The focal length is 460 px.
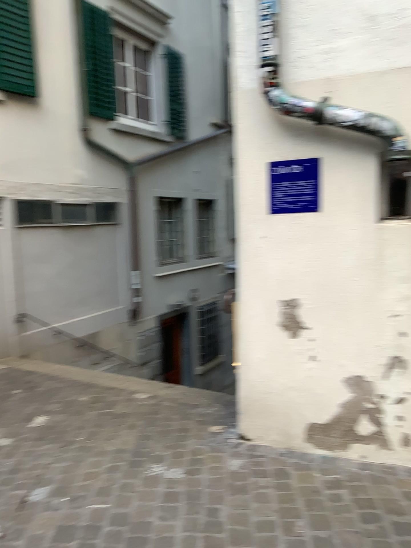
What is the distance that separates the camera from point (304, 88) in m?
2.39

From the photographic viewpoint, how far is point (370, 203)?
2.31 meters

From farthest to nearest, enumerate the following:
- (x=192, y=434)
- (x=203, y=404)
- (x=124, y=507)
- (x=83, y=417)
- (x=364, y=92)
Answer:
(x=203, y=404) > (x=83, y=417) > (x=192, y=434) > (x=364, y=92) > (x=124, y=507)

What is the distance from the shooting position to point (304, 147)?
2.41 m

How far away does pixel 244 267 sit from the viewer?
2609 millimetres

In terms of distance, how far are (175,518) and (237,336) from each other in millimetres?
1022

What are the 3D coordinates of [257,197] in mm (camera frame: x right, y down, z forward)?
(289, -393, 2529)

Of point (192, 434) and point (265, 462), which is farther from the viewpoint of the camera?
point (192, 434)

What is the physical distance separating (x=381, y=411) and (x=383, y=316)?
495mm

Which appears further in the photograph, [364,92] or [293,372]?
[293,372]

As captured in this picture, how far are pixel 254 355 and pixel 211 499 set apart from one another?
80 cm

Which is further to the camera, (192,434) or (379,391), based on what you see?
(192,434)

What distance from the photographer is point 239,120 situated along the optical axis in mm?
2510

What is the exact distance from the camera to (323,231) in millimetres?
2416

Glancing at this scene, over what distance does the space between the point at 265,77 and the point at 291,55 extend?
16cm

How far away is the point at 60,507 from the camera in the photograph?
6.76 ft

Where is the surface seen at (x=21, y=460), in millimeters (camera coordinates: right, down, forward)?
(-990, 1039, 2473)

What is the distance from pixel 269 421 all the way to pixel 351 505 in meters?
0.65

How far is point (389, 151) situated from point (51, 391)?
117 inches

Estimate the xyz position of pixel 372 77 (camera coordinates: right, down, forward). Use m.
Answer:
(0.83, -0.94, 2.26)

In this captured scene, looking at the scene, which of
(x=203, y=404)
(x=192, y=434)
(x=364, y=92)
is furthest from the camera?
(x=203, y=404)

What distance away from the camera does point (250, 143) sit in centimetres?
251

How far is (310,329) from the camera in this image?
2.48 metres
